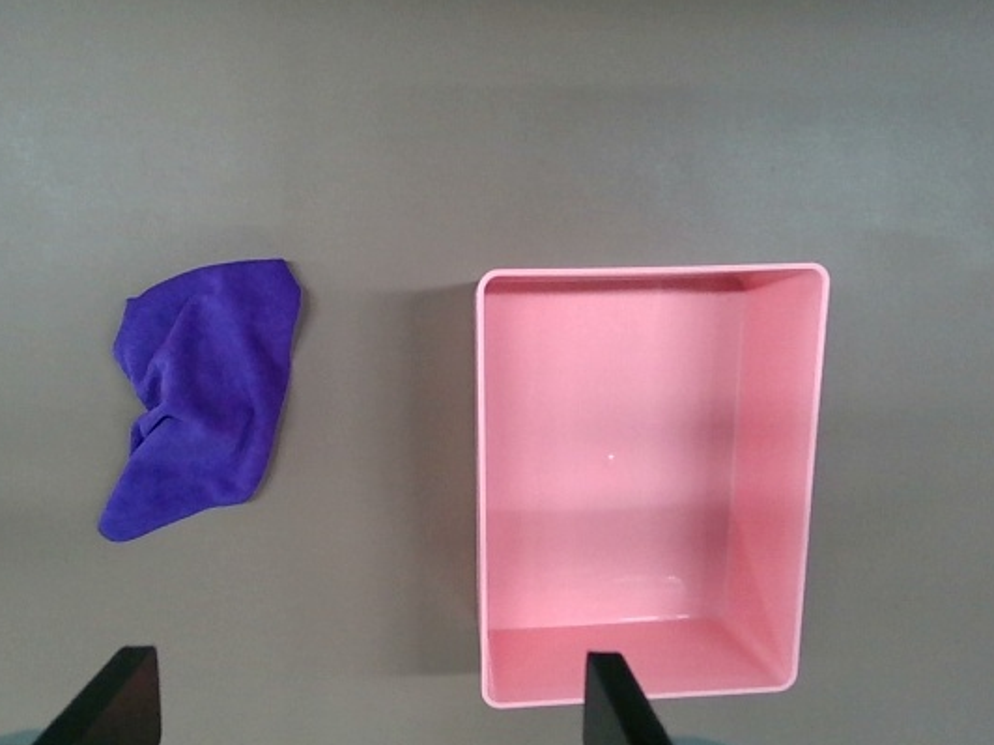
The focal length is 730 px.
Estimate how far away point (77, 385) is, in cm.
57.4
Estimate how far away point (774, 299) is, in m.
0.544
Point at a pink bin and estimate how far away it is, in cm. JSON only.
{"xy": [649, 398], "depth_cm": 59.3}
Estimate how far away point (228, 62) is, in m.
0.534
